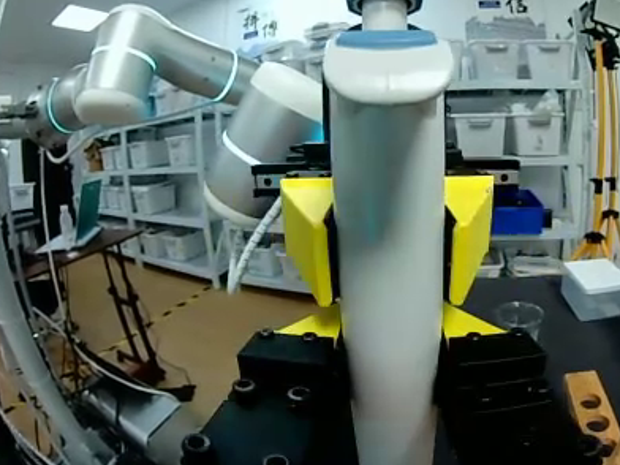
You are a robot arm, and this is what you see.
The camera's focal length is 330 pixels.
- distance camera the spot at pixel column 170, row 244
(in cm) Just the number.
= 288.6
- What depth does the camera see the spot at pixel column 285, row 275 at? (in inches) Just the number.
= 93.9
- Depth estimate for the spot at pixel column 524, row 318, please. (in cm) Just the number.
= 36.6
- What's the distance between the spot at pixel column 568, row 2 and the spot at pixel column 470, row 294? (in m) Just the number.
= 2.374
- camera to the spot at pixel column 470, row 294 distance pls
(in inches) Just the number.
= 23.6
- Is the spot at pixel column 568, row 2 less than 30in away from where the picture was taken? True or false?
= False.
